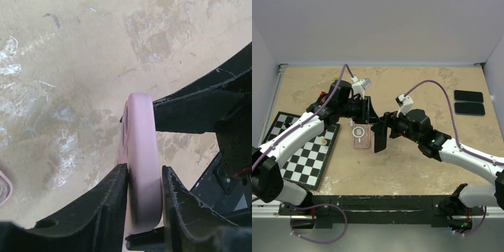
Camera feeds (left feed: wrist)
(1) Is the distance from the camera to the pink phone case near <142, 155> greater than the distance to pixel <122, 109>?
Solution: no
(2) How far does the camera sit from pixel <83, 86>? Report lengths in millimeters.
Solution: 338 mm
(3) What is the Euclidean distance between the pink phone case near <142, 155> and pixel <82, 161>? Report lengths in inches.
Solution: 9 in
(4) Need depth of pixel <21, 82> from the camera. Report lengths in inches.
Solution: 12 in
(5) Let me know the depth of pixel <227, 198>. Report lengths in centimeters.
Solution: 51 cm
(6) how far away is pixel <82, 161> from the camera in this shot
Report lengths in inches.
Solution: 13 in
